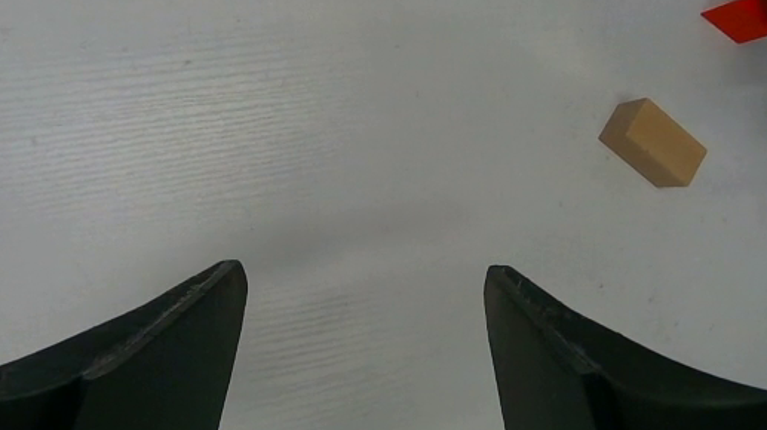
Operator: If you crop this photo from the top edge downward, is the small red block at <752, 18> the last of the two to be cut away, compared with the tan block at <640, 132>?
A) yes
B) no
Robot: B
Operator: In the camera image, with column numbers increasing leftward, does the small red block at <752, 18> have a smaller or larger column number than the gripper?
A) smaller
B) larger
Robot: A
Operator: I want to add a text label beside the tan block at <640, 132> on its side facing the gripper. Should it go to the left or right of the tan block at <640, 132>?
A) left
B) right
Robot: A
